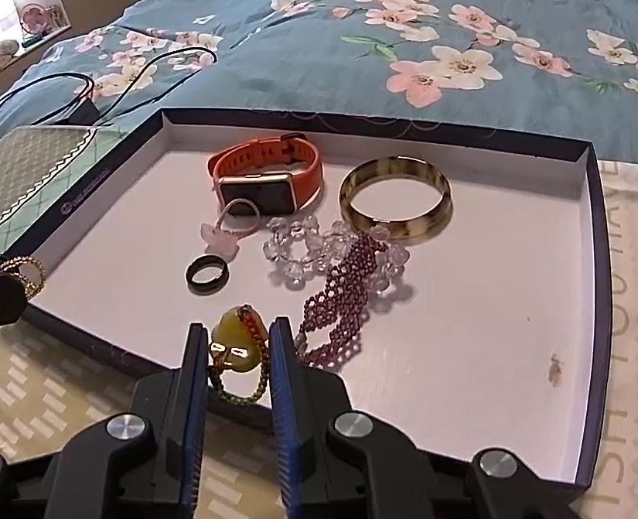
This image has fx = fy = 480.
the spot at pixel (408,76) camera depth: 48.3 cm
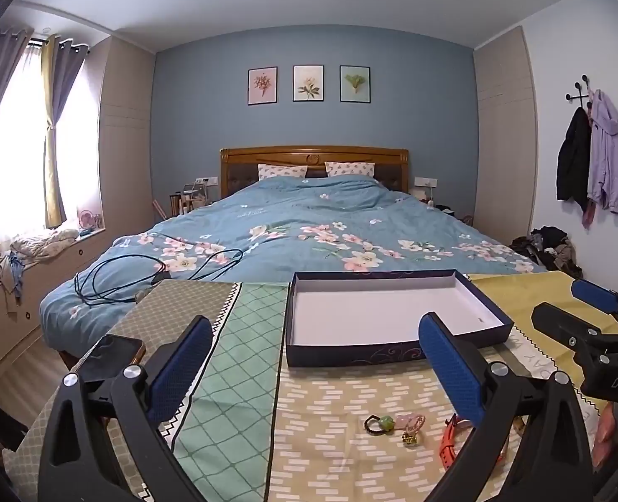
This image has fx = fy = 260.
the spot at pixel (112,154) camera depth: 176.4 cm
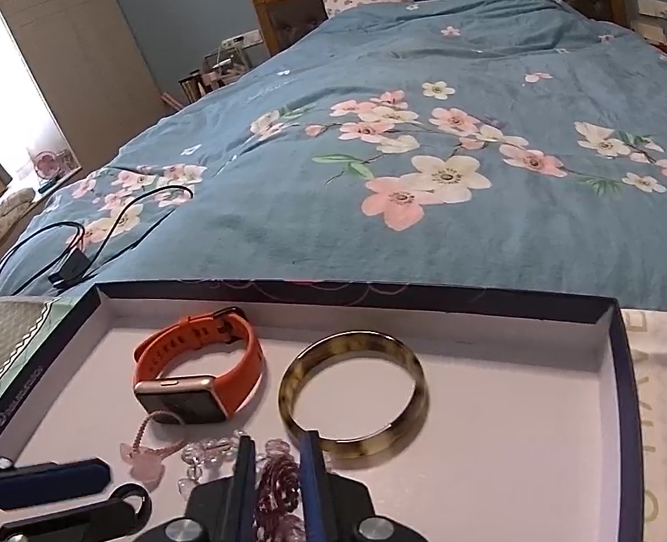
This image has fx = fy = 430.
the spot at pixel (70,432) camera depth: 19.6 cm
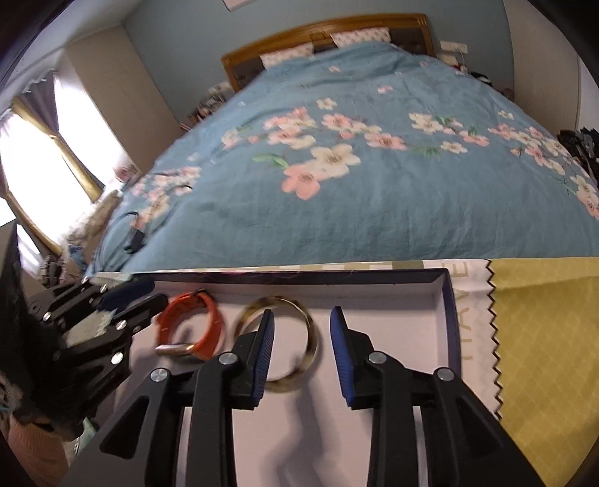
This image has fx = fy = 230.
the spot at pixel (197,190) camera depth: 44.4 cm
